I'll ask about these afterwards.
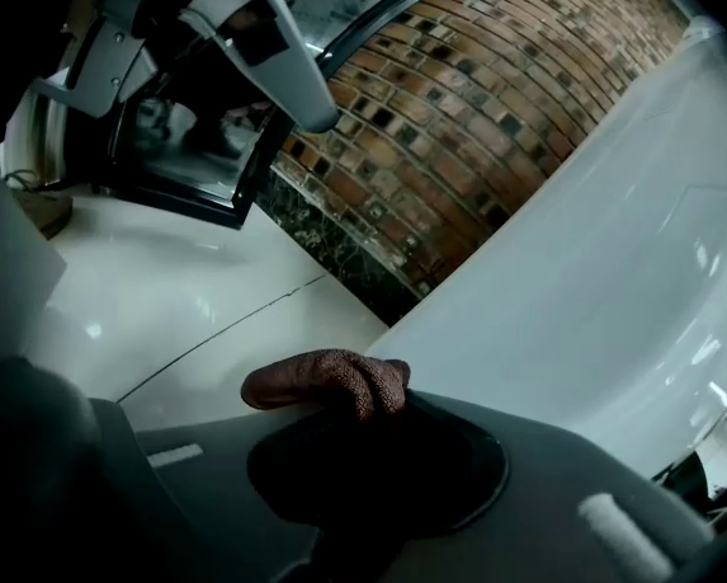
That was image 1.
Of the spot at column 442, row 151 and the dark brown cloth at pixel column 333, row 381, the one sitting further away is the spot at column 442, row 151.
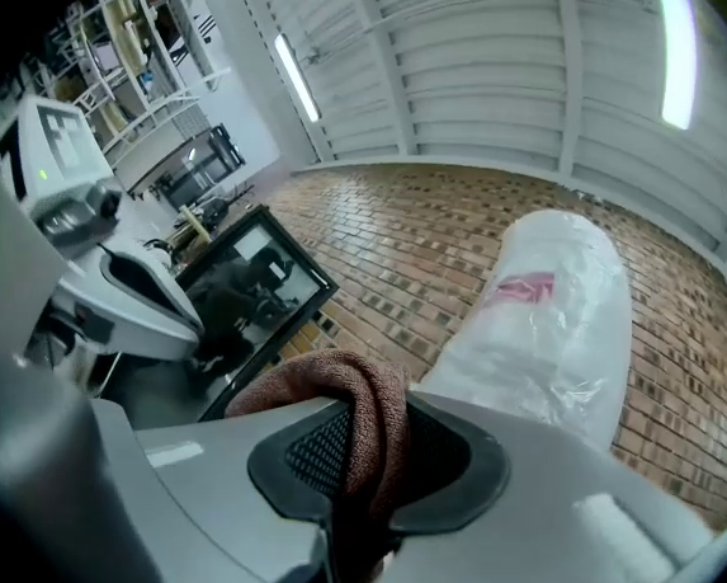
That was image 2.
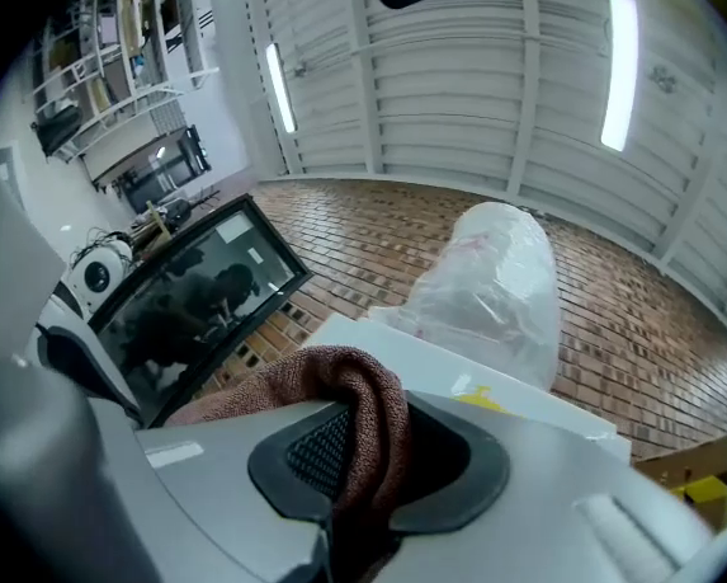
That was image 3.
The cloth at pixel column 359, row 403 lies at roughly 8.1cm from the camera.
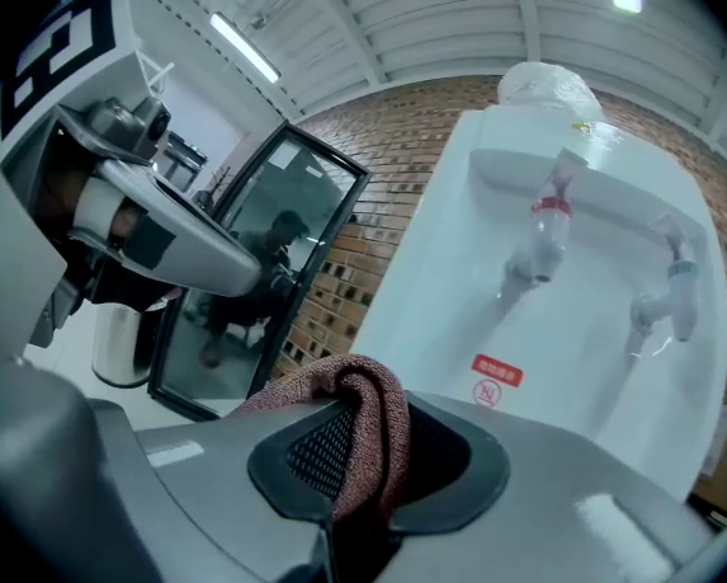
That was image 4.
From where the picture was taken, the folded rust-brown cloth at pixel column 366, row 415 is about 7.6cm away.
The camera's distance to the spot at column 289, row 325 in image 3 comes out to 70.6cm.
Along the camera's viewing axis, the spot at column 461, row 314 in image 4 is 12.5cm out.
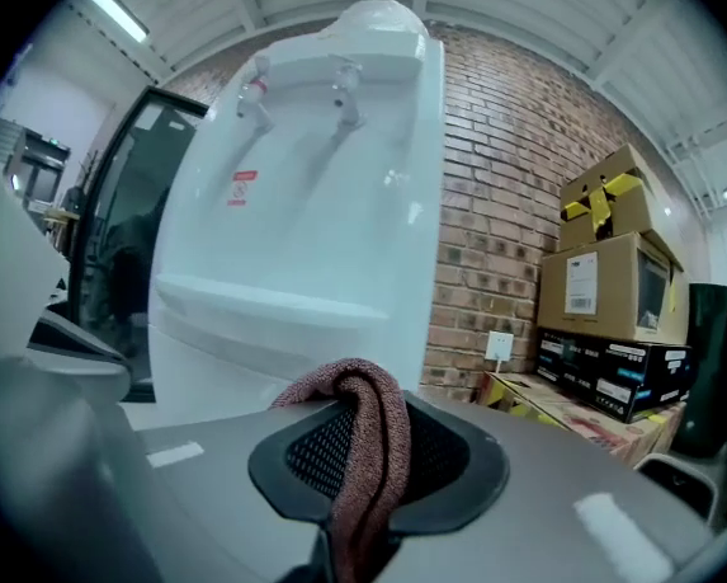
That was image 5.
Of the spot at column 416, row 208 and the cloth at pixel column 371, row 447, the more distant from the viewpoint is the spot at column 416, row 208.
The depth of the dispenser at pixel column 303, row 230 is 16.9cm.
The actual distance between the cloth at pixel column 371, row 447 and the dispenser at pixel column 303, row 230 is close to 16.9cm.
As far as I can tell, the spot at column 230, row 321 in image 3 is 52.0cm from the camera.
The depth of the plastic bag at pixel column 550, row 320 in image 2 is 13.4cm.
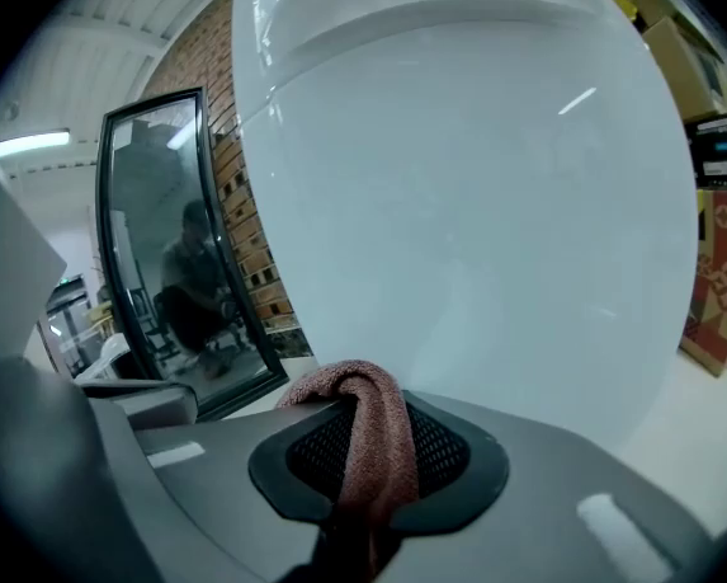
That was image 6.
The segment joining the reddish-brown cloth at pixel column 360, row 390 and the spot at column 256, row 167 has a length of 12.7cm.
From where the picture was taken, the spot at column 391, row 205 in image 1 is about 42.2cm away.
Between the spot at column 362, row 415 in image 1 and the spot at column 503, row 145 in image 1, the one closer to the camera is the spot at column 362, row 415 in image 1.
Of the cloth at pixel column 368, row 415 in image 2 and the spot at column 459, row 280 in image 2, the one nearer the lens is the cloth at pixel column 368, row 415 in image 2.
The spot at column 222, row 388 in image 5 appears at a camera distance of 13.9cm.
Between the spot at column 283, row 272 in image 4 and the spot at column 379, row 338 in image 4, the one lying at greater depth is the spot at column 283, row 272 in image 4.
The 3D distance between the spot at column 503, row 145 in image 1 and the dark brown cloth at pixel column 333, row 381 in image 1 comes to 51.7cm.
